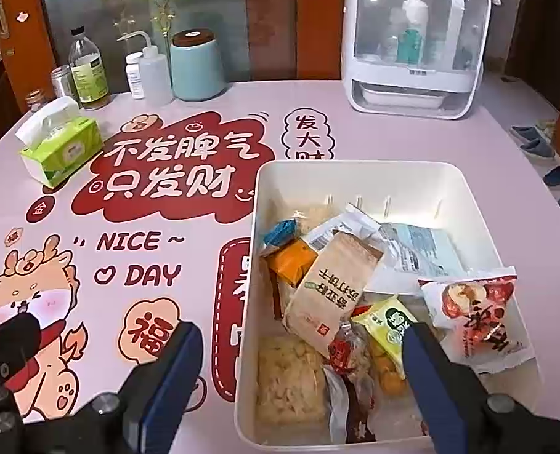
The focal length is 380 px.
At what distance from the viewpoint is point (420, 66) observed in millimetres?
590

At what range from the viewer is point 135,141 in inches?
25.63

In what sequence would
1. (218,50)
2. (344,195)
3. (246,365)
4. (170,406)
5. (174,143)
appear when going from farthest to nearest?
(218,50)
(174,143)
(344,195)
(246,365)
(170,406)

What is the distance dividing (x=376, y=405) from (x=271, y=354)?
10.6cm

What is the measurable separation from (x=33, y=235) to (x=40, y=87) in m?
0.548

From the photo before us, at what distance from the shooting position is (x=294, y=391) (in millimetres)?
303

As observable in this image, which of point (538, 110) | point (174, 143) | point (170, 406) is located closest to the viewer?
point (170, 406)

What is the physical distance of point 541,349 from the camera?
0.335 m

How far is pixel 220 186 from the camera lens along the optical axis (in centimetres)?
54.7

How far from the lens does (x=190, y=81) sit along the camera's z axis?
712 millimetres

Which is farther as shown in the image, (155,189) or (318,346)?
(155,189)

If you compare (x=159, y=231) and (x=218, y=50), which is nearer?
(x=159, y=231)

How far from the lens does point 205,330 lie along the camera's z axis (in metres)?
0.384

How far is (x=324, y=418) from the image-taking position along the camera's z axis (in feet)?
0.946

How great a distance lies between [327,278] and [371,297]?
4.9 centimetres

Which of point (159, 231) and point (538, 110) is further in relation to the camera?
point (538, 110)

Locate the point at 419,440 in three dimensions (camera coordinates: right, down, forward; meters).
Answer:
(0.094, 0.148, 0.218)

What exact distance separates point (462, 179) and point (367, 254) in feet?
0.507

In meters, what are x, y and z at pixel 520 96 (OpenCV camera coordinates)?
(1.872, -1.041, 2.394)

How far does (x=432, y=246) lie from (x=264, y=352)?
0.735 feet

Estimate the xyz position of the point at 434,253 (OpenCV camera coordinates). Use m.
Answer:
(0.174, 0.030, 0.402)

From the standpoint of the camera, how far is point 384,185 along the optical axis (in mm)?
452

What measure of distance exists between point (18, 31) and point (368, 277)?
38.62 inches
